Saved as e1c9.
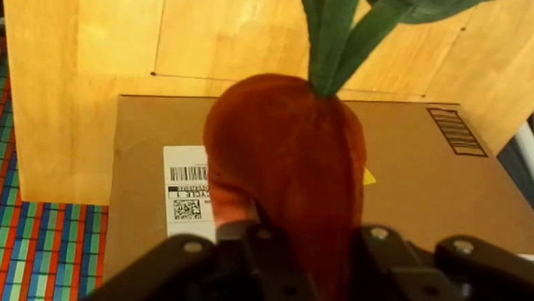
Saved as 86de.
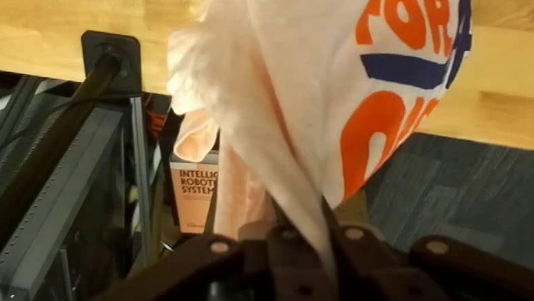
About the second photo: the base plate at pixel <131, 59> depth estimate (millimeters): 624
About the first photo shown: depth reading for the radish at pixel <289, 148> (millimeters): 145
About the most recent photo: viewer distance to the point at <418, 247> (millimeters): 128
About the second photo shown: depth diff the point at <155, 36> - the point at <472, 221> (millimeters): -1308
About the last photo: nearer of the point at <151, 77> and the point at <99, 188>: point at <151, 77>
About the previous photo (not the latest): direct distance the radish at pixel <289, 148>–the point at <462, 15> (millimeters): 448
